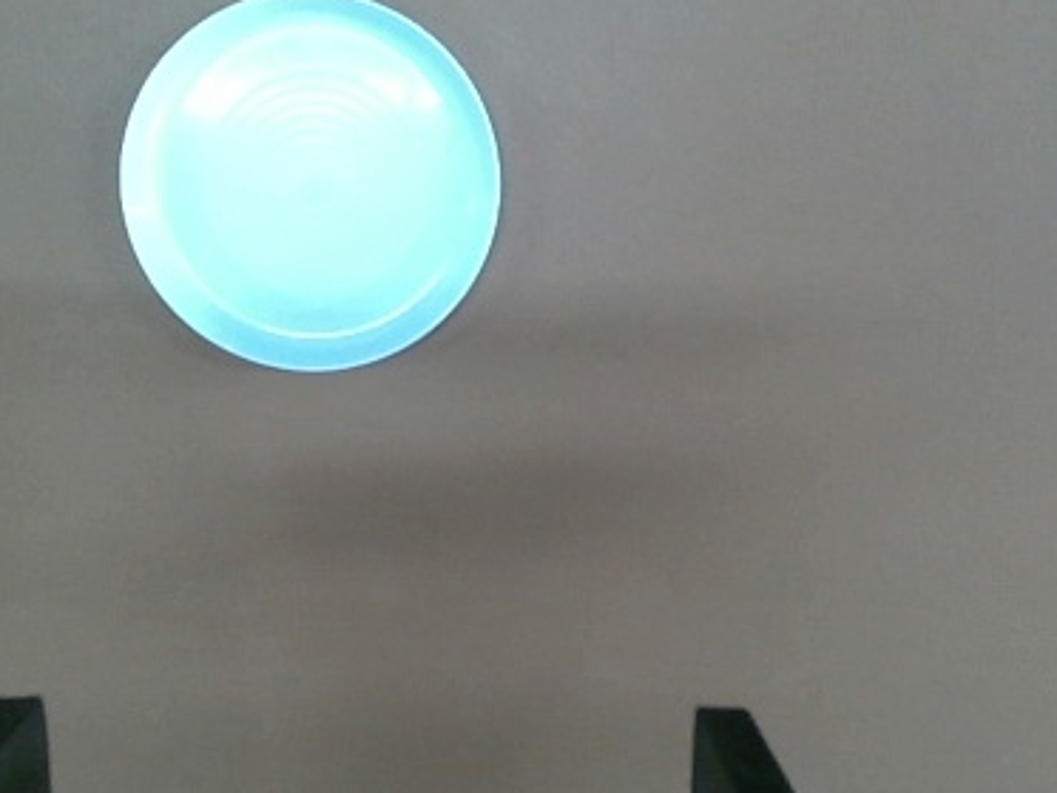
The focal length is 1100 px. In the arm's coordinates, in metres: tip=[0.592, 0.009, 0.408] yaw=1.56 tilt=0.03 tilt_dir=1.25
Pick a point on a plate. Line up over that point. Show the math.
Plate: pixel (311, 180)
Where the gripper would land: (402, 351)
Offset right in the image ≈ -0.044 m
Offset up in the image ≈ 0.089 m
Image right, in the arm's axes = (cos(yaw), sin(yaw)) = (cos(1.56), sin(1.56)) = (0.011, 1.000)
Image up, in the arm's axes = (-sin(yaw), cos(yaw)) = (-1.000, 0.011)
Move = offset right * image right + offset up * image up = -0.044 * (0.011, 1.000) + 0.089 * (-1.000, 0.011) = (-0.089, -0.043) m
Target = tip + move = (0.592, 0.009) + (-0.089, -0.043) = (0.503, -0.034) m
Length of the move = sqrt((-0.089)^2 + (-0.043)^2) = 0.099 m
Already lined up (within 0.02 m)? 0.099 >= 0.02, so no
